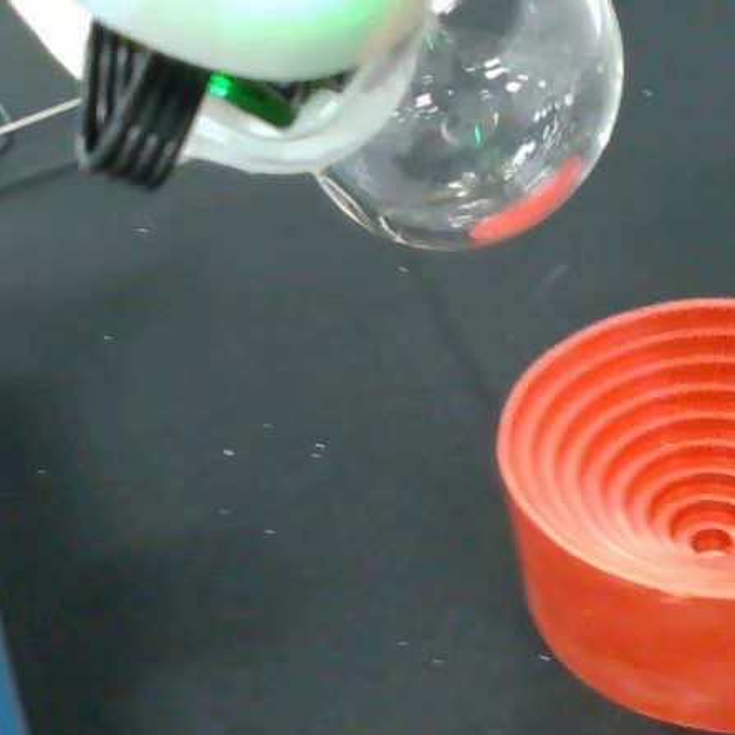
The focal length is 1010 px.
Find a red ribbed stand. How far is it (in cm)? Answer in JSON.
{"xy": [689, 581], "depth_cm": 20.2}
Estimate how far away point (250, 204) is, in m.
0.445
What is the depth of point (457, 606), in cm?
27.0
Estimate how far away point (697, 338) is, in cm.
25.8
